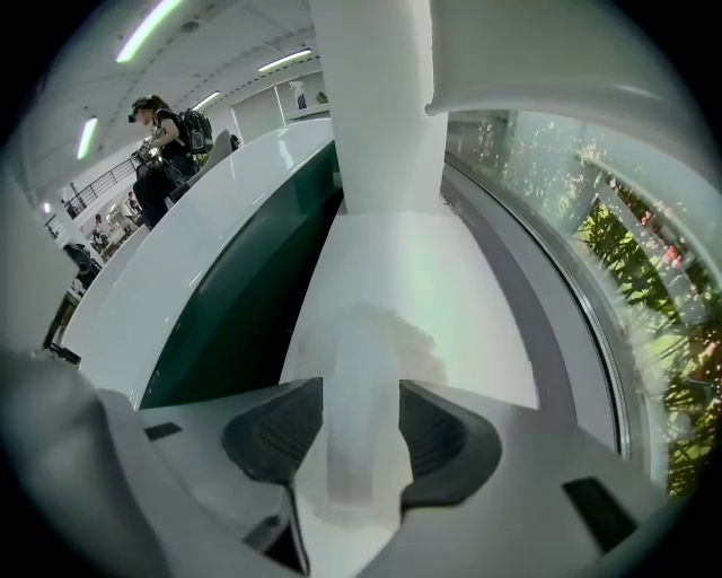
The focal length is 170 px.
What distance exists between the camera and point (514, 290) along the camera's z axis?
0.166 metres

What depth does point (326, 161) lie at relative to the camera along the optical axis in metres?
0.357

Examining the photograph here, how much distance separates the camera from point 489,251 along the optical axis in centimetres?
21.6

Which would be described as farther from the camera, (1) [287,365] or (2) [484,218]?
(2) [484,218]

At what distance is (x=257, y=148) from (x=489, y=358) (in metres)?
1.079

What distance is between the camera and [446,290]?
204mm

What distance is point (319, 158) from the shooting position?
31.4 cm

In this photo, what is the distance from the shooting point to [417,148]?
23.3 cm

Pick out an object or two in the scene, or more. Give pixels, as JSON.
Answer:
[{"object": "white column", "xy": [384, 102]}]

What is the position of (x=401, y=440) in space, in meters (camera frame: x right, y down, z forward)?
(0.036, 0.128, 0.119)

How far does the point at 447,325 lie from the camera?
0.580 feet

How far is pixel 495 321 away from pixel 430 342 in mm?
88

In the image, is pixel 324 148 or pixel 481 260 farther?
pixel 324 148

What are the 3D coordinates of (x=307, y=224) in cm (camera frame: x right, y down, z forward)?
(-11.4, -15.1, 34.8)

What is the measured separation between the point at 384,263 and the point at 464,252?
13.0 centimetres

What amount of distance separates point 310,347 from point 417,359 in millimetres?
114

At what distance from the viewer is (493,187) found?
290mm

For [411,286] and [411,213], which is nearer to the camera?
[411,286]
